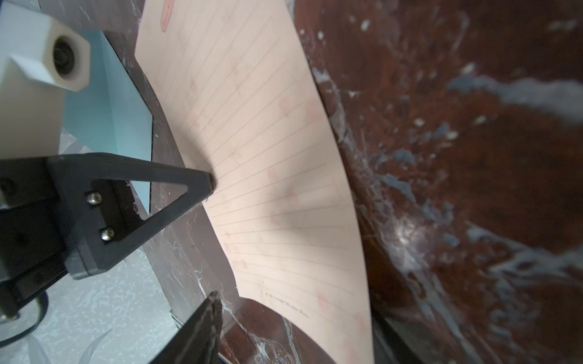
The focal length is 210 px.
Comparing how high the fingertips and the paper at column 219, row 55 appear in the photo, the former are lower.
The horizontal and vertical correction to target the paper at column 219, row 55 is 0.034 m to the left and 0.096 m up.
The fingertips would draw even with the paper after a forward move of 0.056 m.
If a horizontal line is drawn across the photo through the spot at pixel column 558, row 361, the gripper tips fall above it.
